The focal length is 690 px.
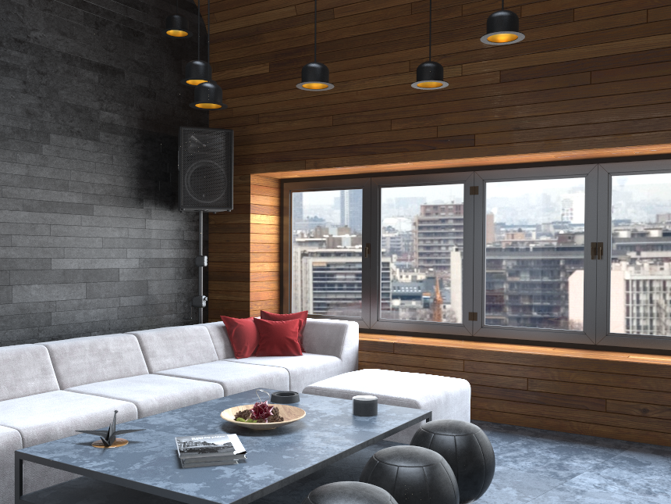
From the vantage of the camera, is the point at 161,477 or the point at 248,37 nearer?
the point at 161,477

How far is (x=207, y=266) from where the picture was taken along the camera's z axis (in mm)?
6547

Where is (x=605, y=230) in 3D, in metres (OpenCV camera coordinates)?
(1.99, -0.16, 5.12)

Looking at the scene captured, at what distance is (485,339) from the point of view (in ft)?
18.4

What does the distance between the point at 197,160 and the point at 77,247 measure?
1214 millimetres

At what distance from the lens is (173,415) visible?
3.41 meters

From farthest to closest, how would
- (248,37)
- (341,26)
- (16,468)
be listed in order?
(248,37), (341,26), (16,468)

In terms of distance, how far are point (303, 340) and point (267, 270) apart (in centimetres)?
110

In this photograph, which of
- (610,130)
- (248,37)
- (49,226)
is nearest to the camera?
(610,130)

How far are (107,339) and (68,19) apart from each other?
8.23 feet

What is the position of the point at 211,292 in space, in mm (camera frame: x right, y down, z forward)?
(-1170, 384, 6537)

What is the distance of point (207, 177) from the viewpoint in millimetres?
6278

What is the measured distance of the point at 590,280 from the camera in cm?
517

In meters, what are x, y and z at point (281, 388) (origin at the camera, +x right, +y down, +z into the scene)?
(-0.37, 0.94, 4.73)

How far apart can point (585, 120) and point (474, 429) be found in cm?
259

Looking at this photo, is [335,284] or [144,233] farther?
[335,284]

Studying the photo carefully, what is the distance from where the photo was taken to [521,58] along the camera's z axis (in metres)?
5.00

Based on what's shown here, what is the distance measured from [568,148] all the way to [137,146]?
3430 millimetres

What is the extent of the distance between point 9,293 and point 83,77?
1746 millimetres

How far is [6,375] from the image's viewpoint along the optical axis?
3772 mm

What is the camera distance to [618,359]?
4.67 m

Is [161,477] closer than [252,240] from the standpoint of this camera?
Yes

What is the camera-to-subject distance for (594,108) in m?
4.73
